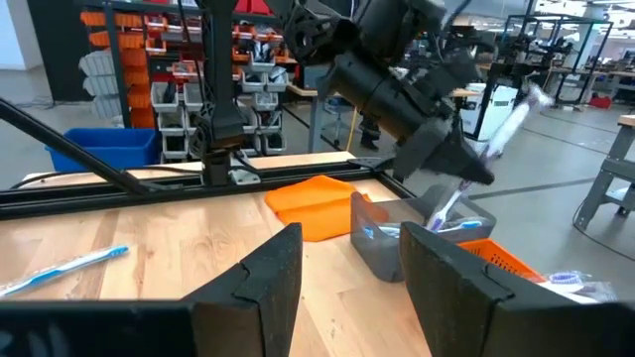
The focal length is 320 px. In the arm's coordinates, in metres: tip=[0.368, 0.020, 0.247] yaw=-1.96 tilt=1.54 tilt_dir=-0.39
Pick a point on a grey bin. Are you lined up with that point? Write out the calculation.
Grey bin: at (379, 254)
Spot straight below the gripper: below the picture
Error right in the picture ≈ 0.082 m
Error up in the picture ≈ 0.284 m
Picture right, in the arm's axes = (cos(yaw), sin(yaw)) = (cos(-1.96), sin(-1.96)) = (-0.379, -0.925)
Picture up, in the arm's axes = (-sin(yaw), cos(yaw)) = (0.925, -0.379)
Move = error right · picture right + error up · picture up = 0.082 · (-0.379, -0.925) + 0.284 · (0.925, -0.379) = (0.232, -0.183) m
New position = tip + move = (0.368, 0.020) + (0.232, -0.183) = (0.600, -0.163) m
Distance to move = √(0.232² + (-0.183)²) = 0.295 m
Lined up (within 0.02 m)? 0.295 ≥ 0.02, so no
